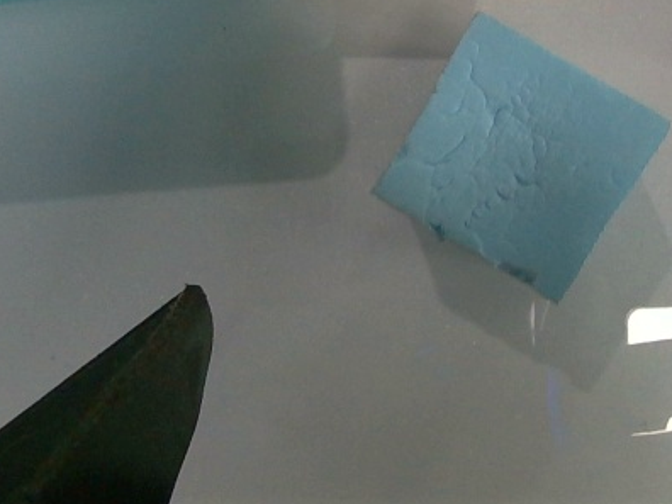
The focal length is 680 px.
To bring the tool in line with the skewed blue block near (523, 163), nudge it right.
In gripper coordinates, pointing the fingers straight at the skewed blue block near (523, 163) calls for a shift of 2 cm to the right and 2 cm down.
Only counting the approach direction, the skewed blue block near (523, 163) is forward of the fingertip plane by 8 cm.
